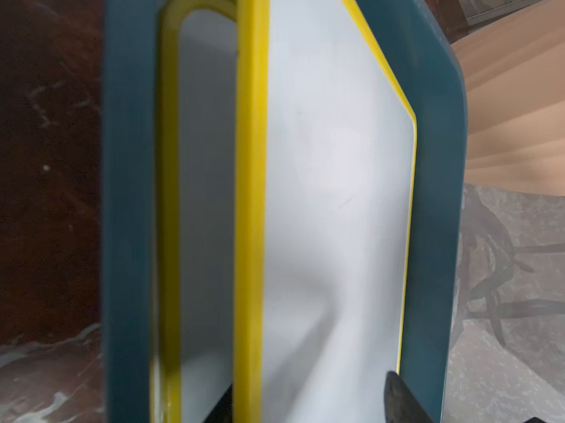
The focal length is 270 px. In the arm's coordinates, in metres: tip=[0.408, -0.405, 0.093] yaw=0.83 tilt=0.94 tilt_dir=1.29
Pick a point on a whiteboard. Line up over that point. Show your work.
Whiteboard: at (331, 180)
Spot straight below the gripper: (306, 377)
Error right in the picture ≈ 0.012 m
Error up in the picture ≈ 0.067 m
Picture right, in the arm's axes = (cos(yaw), sin(yaw)) = (cos(0.83), sin(0.83)) = (0.675, 0.738)
Picture up, in the arm's axes = (-sin(yaw), cos(yaw)) = (-0.738, 0.675)
Move = error right · picture right + error up · picture up = 0.012 · (0.675, 0.738) + 0.067 · (-0.738, 0.675) = (-0.041, 0.054) m
Target = tip + move = (0.408, -0.405) + (-0.041, 0.054) = (0.367, -0.351) m
Length of the move = √((-0.041)² + 0.054²) = 0.068 m
Lined up already (within 0.02 m)? 0.068 ≥ 0.02, so no
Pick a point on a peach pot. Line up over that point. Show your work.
Peach pot: at (561, 96)
Spot straight below the gripper: (306, 377)
Error right in the picture ≈ 0.246 m
Error up in the picture ≈ 0.142 m
Picture right, in the arm's axes = (cos(yaw), sin(yaw)) = (cos(0.83), sin(0.83)) = (0.675, 0.738)
Picture up, in the arm's axes = (-sin(yaw), cos(yaw)) = (-0.738, 0.675)
Move = error right · picture right + error up · picture up = 0.246 · (0.675, 0.738) + 0.142 · (-0.738, 0.675) = (0.061, 0.277) m
Target = tip + move = (0.408, -0.405) + (0.061, 0.277) = (0.469, -0.128) m
Length of the move = √(0.061² + 0.277²) = 0.284 m
Lined up already (within 0.02 m)? 0.284 ≥ 0.02, so no
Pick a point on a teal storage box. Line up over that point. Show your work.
Teal storage box: at (432, 201)
Spot straight below the gripper: (306, 377)
Error right in the picture ≈ 0.192 m
Error up in the picture ≈ 0.060 m
Picture right, in the arm's axes = (cos(yaw), sin(yaw)) = (cos(0.83), sin(0.83)) = (0.675, 0.738)
Picture up, in the arm's axes = (-sin(yaw), cos(yaw)) = (-0.738, 0.675)
Move = error right · picture right + error up · picture up = 0.192 · (0.675, 0.738) + 0.060 · (-0.738, 0.675) = (0.085, 0.182) m
Target = tip + move = (0.408, -0.405) + (0.085, 0.182) = (0.493, -0.223) m
Length of the move = √(0.085² + 0.182²) = 0.201 m
Lined up already (within 0.02 m)? 0.201 ≥ 0.02, so no
